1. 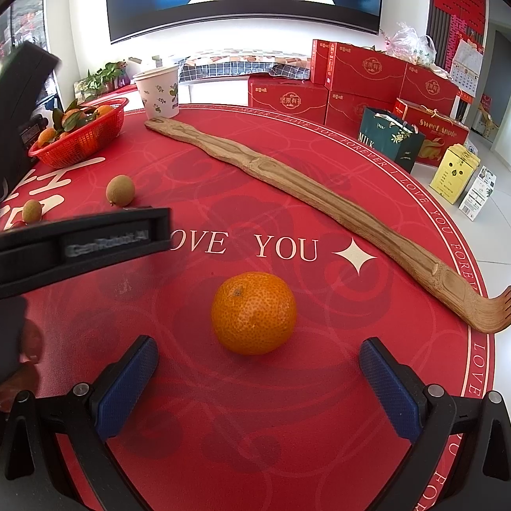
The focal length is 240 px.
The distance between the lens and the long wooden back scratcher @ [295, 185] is 177 mm.
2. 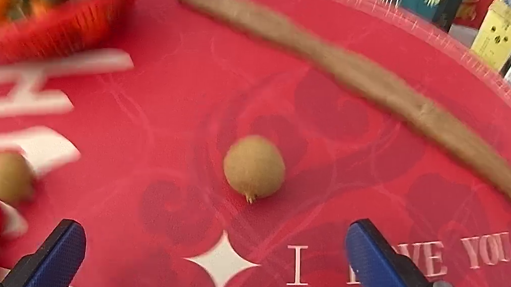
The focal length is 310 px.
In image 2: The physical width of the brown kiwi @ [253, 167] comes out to 26 mm.
